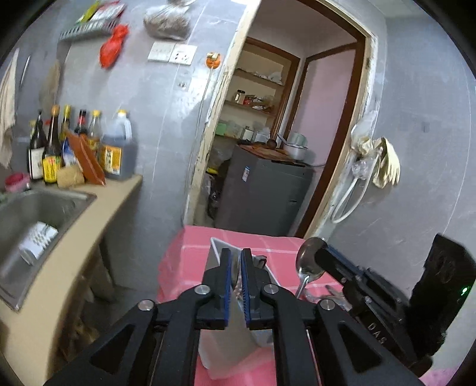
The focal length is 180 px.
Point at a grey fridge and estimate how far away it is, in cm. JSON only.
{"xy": [262, 193], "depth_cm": 122.9}
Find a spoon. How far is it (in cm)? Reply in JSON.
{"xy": [308, 255], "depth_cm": 16.5}
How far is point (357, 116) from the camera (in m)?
0.727
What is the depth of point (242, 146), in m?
1.389
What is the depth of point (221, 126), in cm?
168.9
